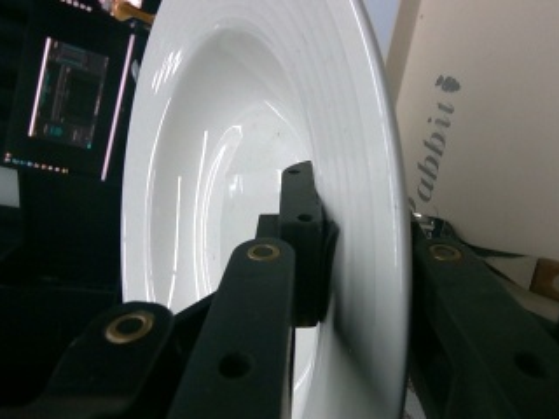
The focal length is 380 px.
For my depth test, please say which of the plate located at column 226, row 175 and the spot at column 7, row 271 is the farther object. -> The spot at column 7, row 271, by depth.
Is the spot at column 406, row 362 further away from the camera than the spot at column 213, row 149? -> nope
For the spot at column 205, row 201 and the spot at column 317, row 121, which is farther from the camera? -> The spot at column 205, row 201 is further away.
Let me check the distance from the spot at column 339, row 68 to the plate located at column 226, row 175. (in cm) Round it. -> That's roughly 13 cm.
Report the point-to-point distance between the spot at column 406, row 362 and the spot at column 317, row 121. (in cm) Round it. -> My estimate is 6 cm.
